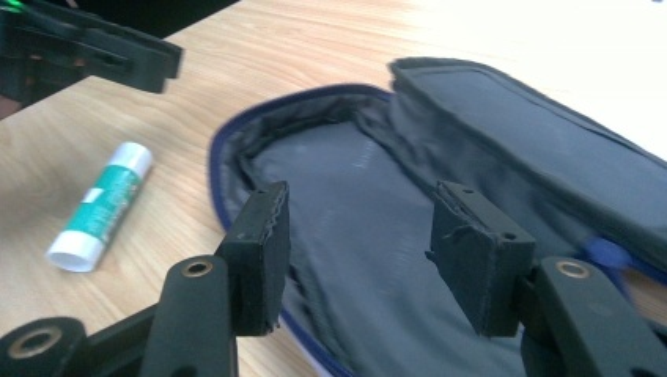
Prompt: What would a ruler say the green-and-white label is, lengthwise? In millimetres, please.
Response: 98

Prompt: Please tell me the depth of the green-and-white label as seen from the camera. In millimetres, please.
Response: 220

